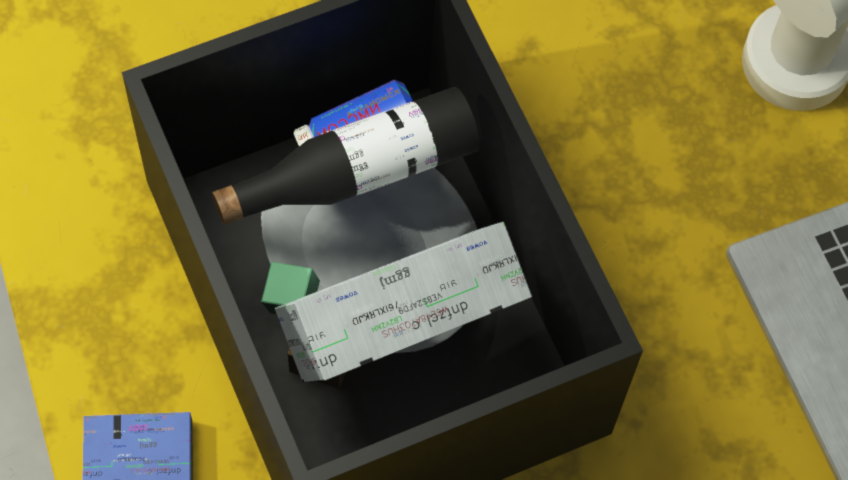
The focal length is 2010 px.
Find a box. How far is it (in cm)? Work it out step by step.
Location: (403, 303)
Edge pixels: (290, 347), (517, 259)
Apparent size = √((517 - 290)² + (347 - 259)²) = 243 px
True size ≈ 20.5 cm
Depth = focal length · true size / apparent size = 2010 · 20.5 / 243 = 169.6 cm
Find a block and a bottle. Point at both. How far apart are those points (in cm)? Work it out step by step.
Block: at (288, 285), depth ≈ 172.4 cm
Bottle: at (359, 157), depth ≈ 170.6 cm
Offset in the image plane ≈ 12.5 cm
Depth offset = 172.4 - 170.6 = 1.8 cm
Total distance = √(offset in the image plane² + depth offset²) = √(12.5² + 1.8²) = 12.6 cm
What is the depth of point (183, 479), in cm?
176.5
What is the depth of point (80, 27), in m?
1.972
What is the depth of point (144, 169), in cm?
187.8
